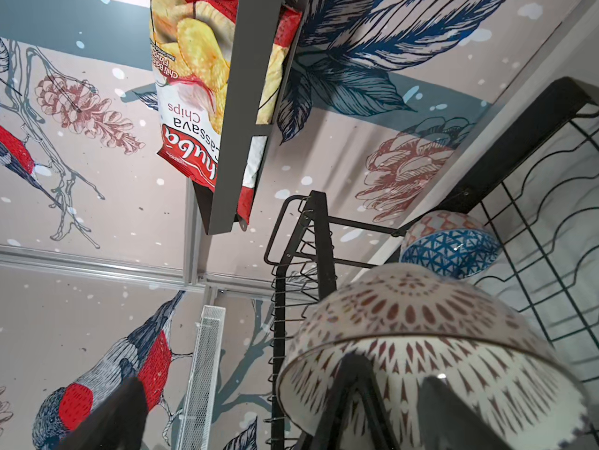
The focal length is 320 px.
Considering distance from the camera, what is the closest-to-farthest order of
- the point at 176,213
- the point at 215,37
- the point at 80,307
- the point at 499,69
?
1. the point at 215,37
2. the point at 499,69
3. the point at 176,213
4. the point at 80,307

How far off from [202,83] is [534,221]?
0.39 m

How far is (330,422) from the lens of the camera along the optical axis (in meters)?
0.15

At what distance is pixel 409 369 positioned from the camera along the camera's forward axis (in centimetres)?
17.8

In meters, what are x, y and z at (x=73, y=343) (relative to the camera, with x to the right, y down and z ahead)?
(-0.525, 0.255, 0.713)

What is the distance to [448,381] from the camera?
0.17 meters

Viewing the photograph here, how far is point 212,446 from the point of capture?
704 mm

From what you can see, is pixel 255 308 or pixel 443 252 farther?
pixel 255 308

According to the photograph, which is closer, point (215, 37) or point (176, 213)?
point (215, 37)

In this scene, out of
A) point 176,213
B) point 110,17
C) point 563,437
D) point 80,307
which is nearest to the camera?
point 563,437

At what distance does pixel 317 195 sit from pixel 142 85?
1.058ft

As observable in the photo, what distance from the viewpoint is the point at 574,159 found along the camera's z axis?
331 mm

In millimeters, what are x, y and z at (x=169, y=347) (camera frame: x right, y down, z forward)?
(-324, 281, 775)

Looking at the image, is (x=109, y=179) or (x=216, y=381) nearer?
(x=109, y=179)

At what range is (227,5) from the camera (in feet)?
0.89

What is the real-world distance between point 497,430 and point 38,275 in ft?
3.16

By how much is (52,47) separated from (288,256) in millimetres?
448

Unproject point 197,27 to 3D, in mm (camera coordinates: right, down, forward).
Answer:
(-100, -179, 295)

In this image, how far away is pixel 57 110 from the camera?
0.49m

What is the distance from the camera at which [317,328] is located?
121 millimetres

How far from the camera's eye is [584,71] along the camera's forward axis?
35.5cm

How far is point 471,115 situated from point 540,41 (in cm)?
11.6

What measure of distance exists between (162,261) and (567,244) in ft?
2.61
